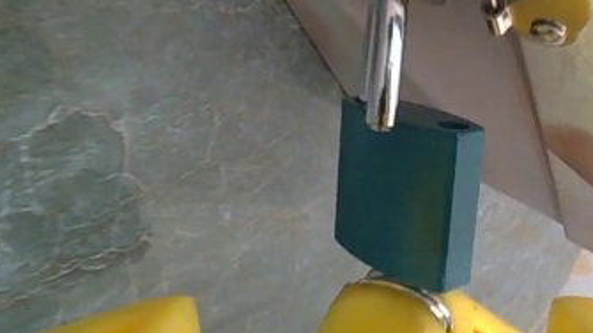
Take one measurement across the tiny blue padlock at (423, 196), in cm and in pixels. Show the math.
Physical size ≈ 2.2 cm
Endpoints: (338, 191), (476, 200)
Apparent size = √((476 − 338)² + (200 − 191)²) = 138 px
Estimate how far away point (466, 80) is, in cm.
13.4
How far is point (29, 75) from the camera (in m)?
0.122
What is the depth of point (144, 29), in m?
0.138
